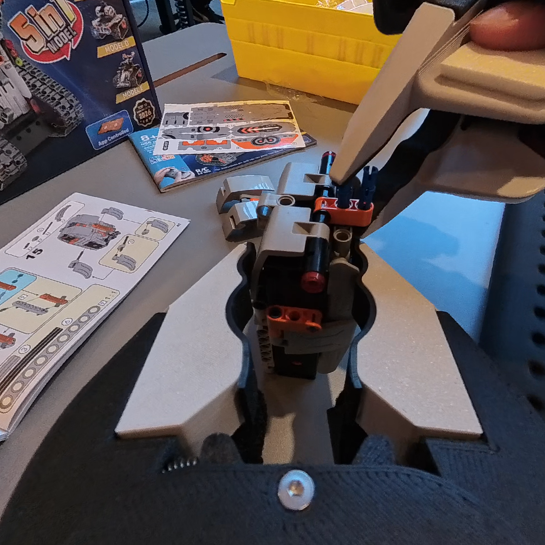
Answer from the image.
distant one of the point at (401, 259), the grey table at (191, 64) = The grey table at (191, 64)
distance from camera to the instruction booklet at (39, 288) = 9.7 inches
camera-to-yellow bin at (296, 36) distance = 16.1 inches
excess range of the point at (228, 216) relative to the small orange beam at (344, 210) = 6.1 inches
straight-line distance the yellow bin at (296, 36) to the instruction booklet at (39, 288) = 16.3 inches
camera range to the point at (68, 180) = 13.5 inches
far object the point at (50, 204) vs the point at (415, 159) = The point at (50, 204)
